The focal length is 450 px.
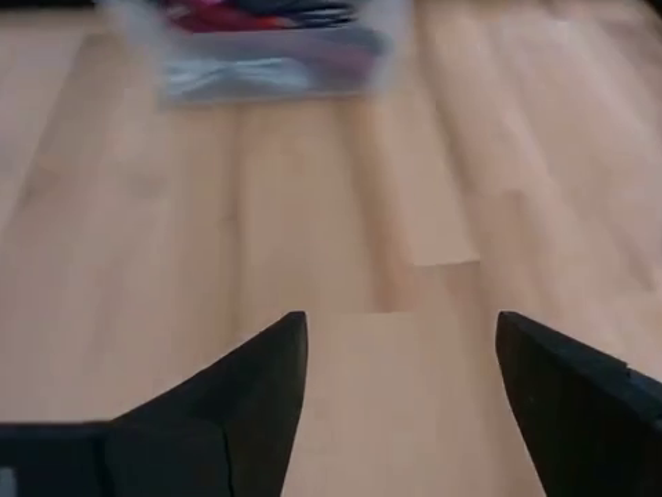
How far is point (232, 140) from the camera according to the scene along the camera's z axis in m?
0.316

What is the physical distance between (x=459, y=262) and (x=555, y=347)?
0.175 m

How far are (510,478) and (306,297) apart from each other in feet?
0.425

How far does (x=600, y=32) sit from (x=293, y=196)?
334mm

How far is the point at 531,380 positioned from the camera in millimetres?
85

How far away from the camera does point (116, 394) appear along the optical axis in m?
0.217

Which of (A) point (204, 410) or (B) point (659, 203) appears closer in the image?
(A) point (204, 410)

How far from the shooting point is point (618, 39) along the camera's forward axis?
384 mm

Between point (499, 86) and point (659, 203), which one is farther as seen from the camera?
point (499, 86)

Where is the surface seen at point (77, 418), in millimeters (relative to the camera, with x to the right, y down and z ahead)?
(-114, 78, 211)

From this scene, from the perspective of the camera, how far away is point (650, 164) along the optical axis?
293 millimetres

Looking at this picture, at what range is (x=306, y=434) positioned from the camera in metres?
0.202

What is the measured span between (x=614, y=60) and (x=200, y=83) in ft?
1.122

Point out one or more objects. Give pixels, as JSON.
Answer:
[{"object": "clear plastic tub", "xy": [275, 43]}]

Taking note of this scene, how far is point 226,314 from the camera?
23.9cm

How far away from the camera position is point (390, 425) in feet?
0.665

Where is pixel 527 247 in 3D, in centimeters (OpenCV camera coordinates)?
(11.7, 0.0, 25.7)

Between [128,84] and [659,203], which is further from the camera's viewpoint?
[128,84]
